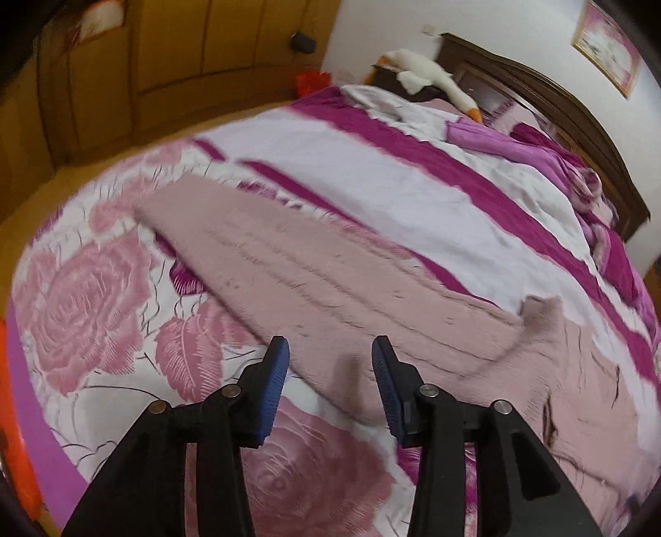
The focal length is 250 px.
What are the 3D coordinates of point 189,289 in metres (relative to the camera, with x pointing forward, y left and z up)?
(0.142, 0.088, -0.007)

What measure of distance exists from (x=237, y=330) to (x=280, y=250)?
0.209 feet

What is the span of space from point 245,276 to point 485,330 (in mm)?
189

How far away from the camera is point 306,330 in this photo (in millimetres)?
146

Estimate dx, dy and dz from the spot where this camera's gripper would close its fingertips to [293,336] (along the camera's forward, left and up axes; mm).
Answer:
(10, 21, 2)

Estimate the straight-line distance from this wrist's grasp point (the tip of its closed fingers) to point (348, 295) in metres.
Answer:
0.045

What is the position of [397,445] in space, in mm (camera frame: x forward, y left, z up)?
(113, -36, -91)

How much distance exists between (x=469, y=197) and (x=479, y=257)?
5.69 inches

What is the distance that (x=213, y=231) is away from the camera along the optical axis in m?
0.167

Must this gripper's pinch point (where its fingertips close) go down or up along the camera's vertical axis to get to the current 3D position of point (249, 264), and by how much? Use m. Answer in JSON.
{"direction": "up", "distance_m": 0.043}

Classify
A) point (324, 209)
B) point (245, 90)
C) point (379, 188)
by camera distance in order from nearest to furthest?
point (324, 209)
point (379, 188)
point (245, 90)

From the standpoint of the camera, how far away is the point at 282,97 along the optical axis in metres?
1.603

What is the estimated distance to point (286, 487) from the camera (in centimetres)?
9.0

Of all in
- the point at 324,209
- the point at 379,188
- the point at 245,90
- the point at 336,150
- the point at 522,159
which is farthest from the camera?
the point at 245,90

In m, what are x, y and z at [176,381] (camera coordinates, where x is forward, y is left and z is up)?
(0.106, 0.080, -0.054)

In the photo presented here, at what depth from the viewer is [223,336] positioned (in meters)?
0.131

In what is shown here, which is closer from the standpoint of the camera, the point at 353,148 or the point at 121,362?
the point at 121,362

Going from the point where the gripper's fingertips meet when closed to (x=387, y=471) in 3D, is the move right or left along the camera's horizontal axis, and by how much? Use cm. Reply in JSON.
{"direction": "right", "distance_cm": 3.0}

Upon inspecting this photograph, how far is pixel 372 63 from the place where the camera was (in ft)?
4.813

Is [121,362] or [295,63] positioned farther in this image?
[295,63]

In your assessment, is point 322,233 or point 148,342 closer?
point 148,342

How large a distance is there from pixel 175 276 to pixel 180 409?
0.103 meters

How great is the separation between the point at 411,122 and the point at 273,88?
5.087 ft

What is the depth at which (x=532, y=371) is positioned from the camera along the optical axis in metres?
0.119

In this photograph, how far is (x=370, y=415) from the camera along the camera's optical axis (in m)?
0.120

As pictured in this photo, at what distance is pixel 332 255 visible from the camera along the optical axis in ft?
0.611

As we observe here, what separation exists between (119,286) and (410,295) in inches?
8.30
